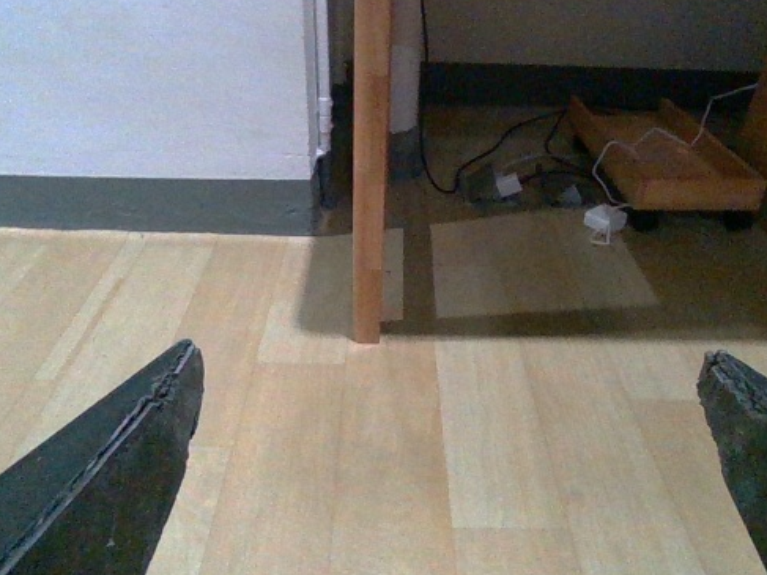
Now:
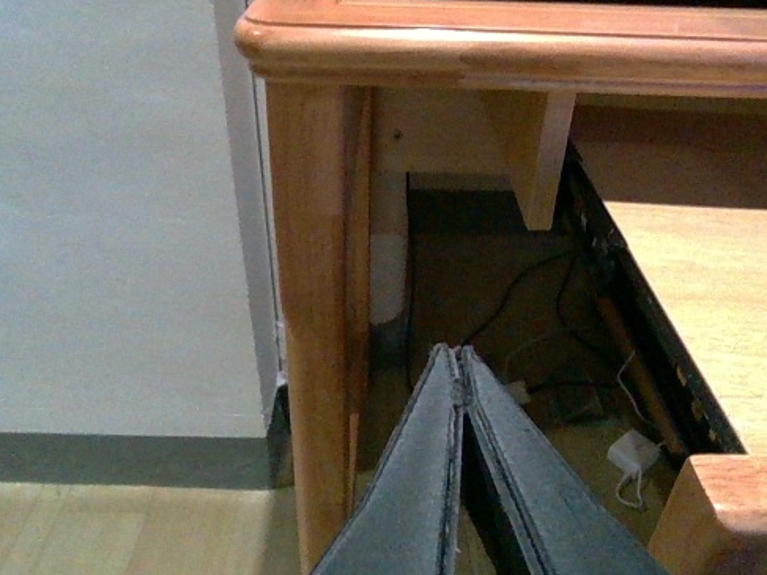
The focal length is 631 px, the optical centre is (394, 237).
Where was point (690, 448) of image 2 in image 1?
moved
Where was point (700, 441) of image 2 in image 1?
moved
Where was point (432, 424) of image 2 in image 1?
on the gripper
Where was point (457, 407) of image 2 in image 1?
on the gripper
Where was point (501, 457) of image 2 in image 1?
on the gripper
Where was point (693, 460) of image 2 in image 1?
moved
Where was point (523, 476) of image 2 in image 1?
on the gripper
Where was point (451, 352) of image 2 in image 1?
on the gripper
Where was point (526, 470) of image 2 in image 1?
on the gripper
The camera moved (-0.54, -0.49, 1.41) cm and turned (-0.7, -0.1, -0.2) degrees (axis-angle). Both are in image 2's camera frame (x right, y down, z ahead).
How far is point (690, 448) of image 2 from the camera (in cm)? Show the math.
In image 1: it moved, so can't triangulate
Estimated depth ≈ 20.1 cm
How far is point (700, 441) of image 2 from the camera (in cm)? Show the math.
In image 1: it moved, so can't triangulate
Estimated depth ≈ 19.7 cm
